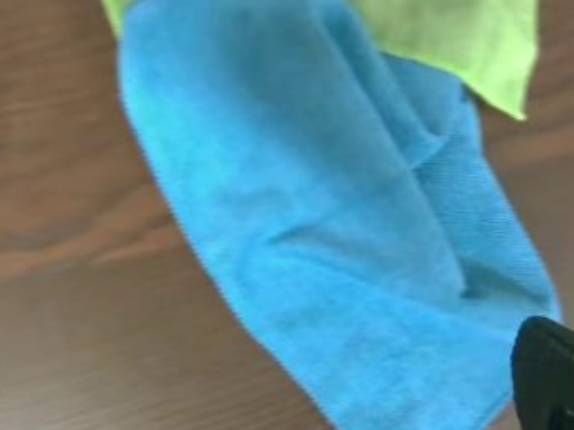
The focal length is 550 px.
Input: My fingers vs the cloth at <309, 136>: how far apart, left to right, in mm?
Output: 34 to the right
Input: how much further forward from the gripper tips to the cloth at <309, 136>
I need it in mm. Leave out the unit.
Output: 187
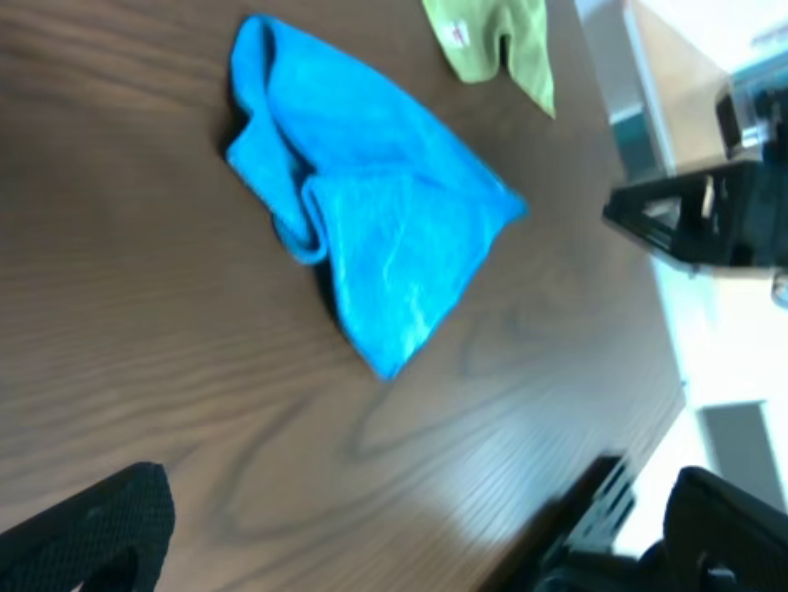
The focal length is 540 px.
Input: My fingers vs the cloth at <389, 205>: how far apart, left to right, in mm?
Output: 18 to the left
Input: how much further forward from the gripper tips to the cloth at <389, 205>
I need it in mm. Leave out the unit.
Output: 302
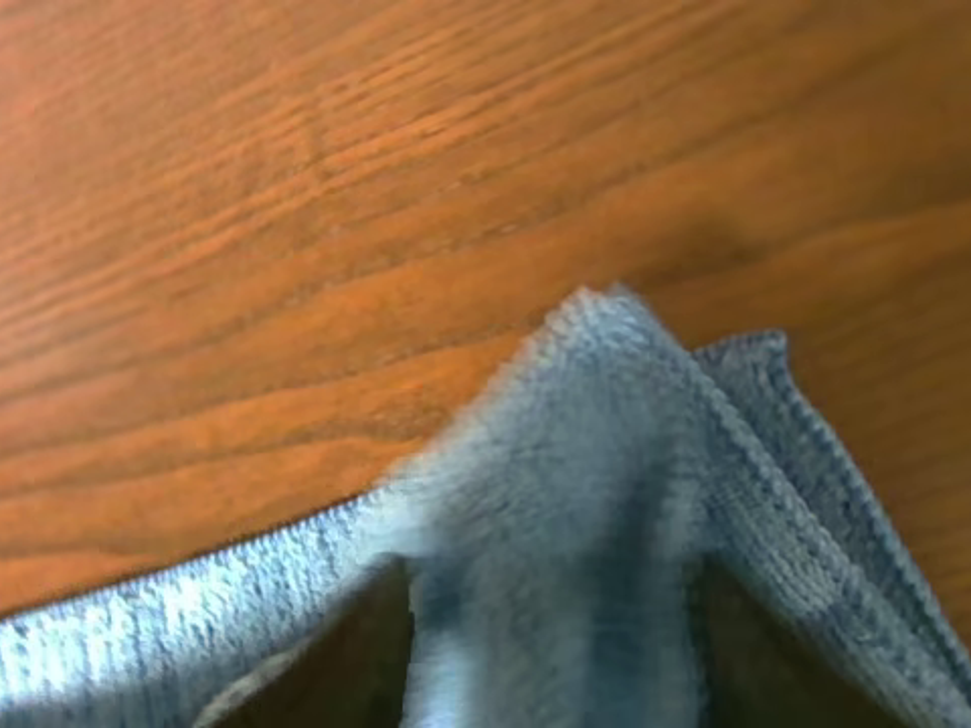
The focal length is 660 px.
Input: My fingers vs the cloth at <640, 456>: how far apart, left to right, in mm?
Output: 19 to the right
Input: how much further forward from the gripper tips to the cloth
I need it in mm. Leave out the unit.
Output: 41
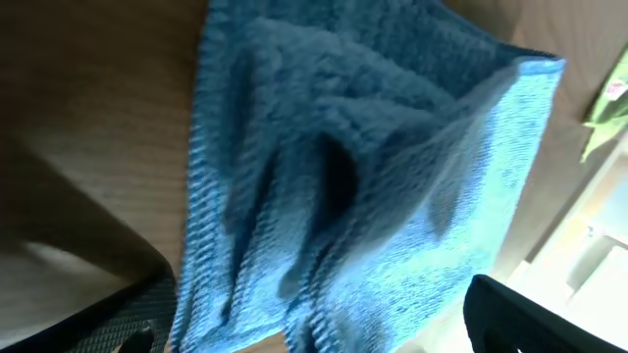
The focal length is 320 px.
Input: how much further forward from the gripper tips to the cloth at <319, 89>
I need it in mm. Leave out the unit.
Output: 18
